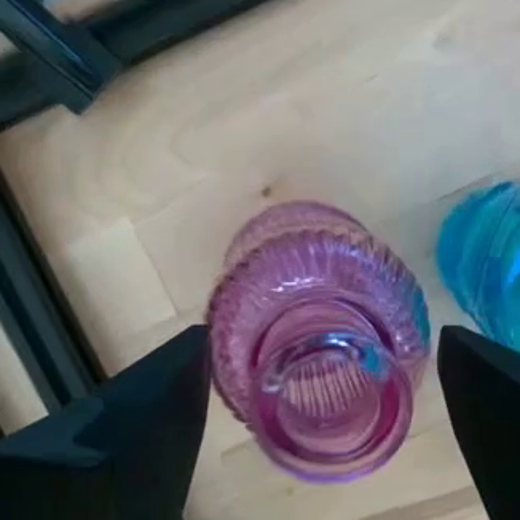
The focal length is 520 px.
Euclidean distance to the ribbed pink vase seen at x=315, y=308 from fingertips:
9mm
